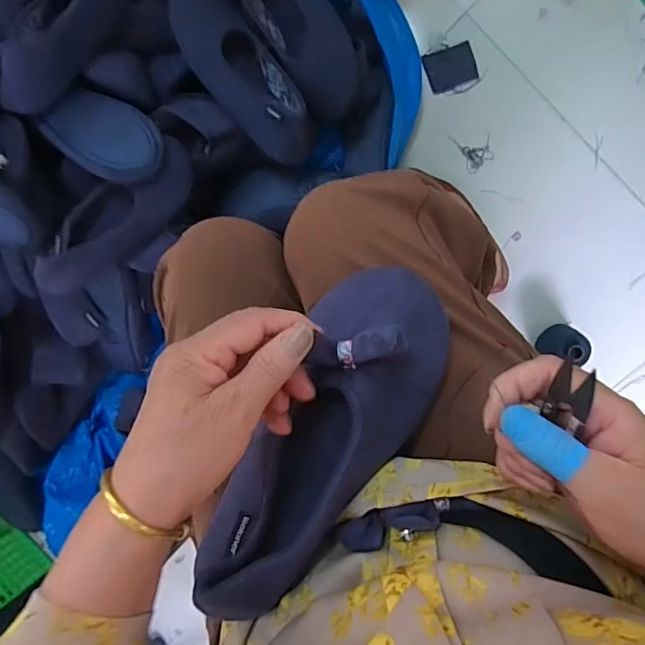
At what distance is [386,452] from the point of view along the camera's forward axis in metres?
0.31

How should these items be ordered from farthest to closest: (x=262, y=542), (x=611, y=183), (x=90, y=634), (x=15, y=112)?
(x=611, y=183), (x=15, y=112), (x=262, y=542), (x=90, y=634)

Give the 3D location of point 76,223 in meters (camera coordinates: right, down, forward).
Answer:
(-0.317, -0.127, 0.662)

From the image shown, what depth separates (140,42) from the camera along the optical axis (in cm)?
71.8

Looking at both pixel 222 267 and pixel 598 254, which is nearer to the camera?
pixel 222 267

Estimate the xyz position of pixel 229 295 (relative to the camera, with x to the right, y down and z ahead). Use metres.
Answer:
(-0.068, -0.020, 0.367)

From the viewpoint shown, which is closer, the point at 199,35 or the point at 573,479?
the point at 573,479

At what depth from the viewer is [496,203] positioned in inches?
29.96

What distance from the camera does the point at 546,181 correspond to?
0.75 meters

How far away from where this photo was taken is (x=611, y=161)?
728 millimetres

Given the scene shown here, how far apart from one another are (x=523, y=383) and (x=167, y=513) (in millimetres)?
187

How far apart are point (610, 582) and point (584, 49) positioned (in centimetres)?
77.2

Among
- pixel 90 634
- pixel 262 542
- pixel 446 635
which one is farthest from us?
pixel 262 542

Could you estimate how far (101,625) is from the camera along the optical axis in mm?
232

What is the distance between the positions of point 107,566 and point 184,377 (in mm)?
95

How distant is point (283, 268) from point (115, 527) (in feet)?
0.70

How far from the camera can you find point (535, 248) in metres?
0.75

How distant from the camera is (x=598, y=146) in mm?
729

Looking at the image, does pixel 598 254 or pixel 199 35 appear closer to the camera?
pixel 199 35

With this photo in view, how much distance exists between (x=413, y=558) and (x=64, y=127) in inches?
26.44

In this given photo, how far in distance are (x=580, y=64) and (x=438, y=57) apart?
0.22 meters

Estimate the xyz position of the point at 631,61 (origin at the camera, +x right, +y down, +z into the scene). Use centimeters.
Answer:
(47.8, -40.2, 70.9)

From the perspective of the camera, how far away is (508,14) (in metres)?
0.74
